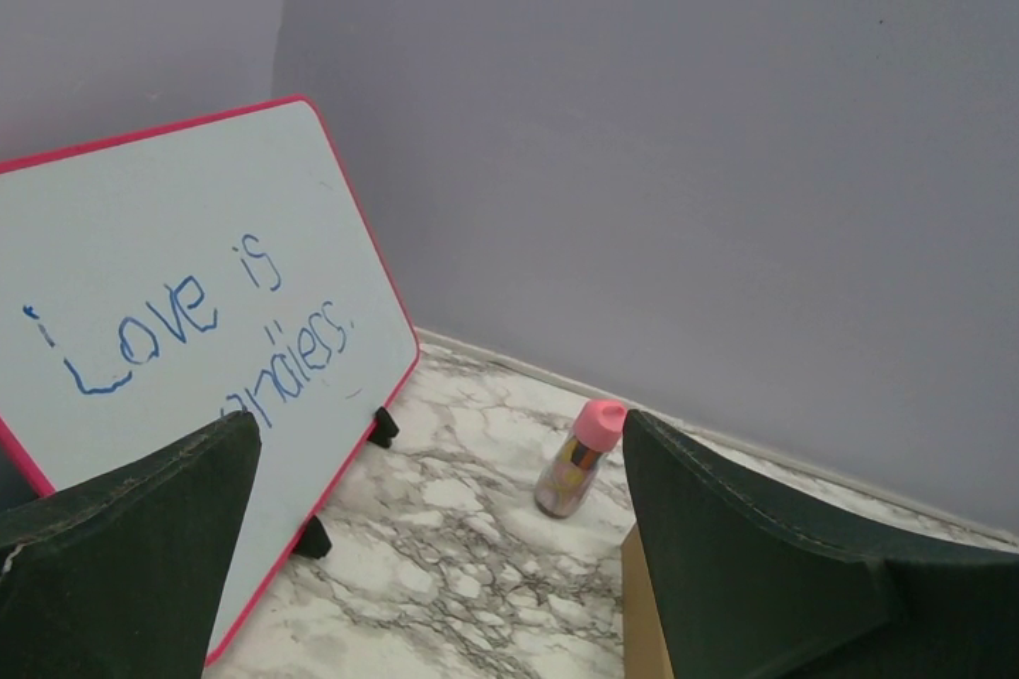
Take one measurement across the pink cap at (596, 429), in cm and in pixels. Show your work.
Physical size ≈ 4.6 cm
Edge pixels: (588, 447), (612, 400)
Size in the image = √((612 - 588)² + (447 - 400)²) = 53 px
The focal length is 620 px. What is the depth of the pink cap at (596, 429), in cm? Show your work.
Depth = focal length · physical size / size in the image = 620 · 4.6 / 53 = 53.8 cm
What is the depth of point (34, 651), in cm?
7.1
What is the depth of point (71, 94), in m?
0.37
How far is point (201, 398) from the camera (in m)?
0.40
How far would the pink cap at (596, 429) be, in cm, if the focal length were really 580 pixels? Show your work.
Depth = focal length · physical size / size in the image = 580 · 4.6 / 53 = 50.3 cm
